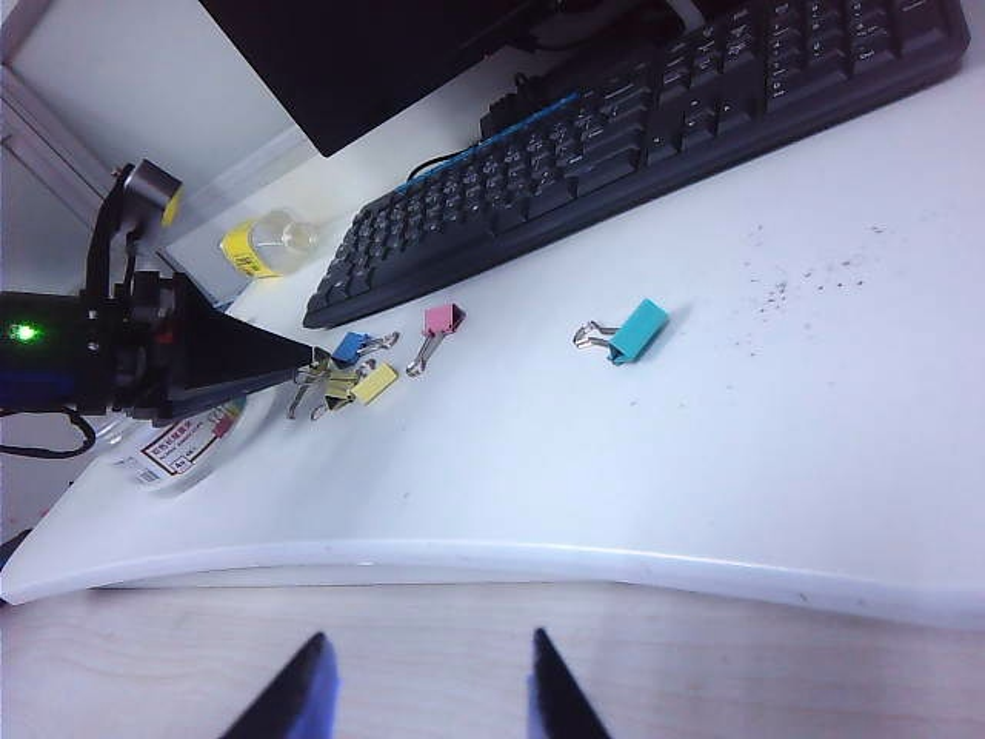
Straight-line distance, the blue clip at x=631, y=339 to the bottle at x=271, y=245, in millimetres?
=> 533
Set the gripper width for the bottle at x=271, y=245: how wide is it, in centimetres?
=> 6
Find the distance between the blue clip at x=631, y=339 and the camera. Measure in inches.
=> 11
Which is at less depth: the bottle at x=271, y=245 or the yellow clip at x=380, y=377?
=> yellow clip
